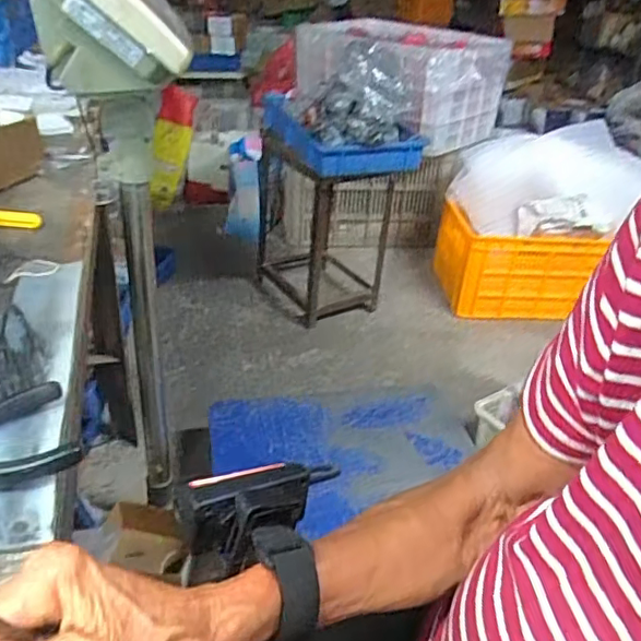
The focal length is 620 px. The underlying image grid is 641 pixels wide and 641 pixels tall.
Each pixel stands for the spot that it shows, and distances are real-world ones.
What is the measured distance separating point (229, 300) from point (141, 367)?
0.389 meters

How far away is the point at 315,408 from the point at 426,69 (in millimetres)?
1009

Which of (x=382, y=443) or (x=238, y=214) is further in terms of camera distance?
(x=238, y=214)

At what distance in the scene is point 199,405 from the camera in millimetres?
1433

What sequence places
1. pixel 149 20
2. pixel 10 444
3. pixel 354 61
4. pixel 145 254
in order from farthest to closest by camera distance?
pixel 145 254
pixel 354 61
pixel 149 20
pixel 10 444

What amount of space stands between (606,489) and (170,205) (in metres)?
2.183

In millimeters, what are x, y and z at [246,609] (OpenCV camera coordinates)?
(-32, 123, 264)

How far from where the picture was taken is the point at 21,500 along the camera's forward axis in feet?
1.174

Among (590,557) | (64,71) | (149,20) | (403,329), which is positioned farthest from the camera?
(403,329)

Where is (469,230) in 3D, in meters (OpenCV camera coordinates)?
(0.408, -0.246, 1.709)

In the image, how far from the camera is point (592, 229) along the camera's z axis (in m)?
1.639

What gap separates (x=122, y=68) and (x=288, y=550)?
506 mm

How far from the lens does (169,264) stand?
205.5 centimetres

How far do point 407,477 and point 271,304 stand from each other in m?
0.814

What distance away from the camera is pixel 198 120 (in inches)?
86.57

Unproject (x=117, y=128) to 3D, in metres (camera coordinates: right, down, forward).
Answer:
(-0.238, -0.225, 0.732)

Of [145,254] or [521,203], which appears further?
[145,254]

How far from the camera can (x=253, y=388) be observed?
4.955ft

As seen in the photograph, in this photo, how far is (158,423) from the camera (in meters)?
1.351

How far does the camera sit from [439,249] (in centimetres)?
186.3

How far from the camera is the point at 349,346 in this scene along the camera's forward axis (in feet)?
5.412

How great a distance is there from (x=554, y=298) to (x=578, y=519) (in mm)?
1617

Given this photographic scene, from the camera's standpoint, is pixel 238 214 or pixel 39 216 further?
pixel 238 214
